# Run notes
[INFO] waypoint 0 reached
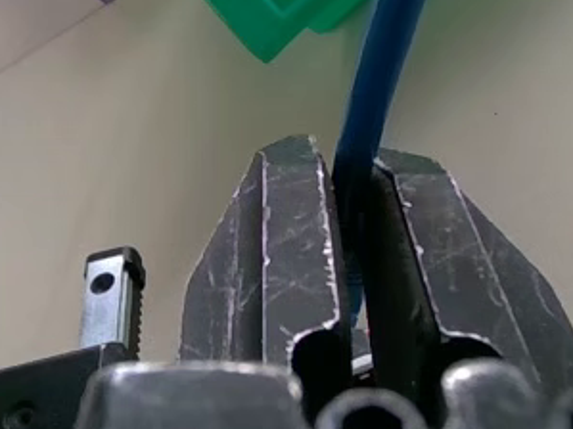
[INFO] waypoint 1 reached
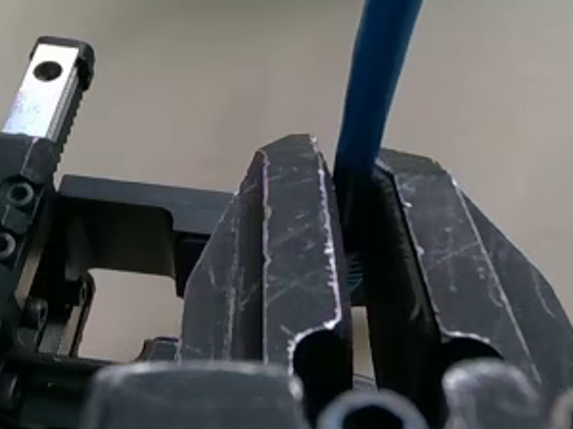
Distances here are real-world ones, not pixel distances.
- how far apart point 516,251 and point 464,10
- around 11.7 cm
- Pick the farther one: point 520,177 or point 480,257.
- point 520,177
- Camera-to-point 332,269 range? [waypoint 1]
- around 7.1 cm
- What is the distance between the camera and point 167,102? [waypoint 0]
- around 31.0 cm
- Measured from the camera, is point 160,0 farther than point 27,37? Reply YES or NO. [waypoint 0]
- NO
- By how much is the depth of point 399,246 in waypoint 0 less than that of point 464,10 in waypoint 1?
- 10.4 cm
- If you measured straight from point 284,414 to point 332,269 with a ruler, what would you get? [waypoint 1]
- around 2.0 cm
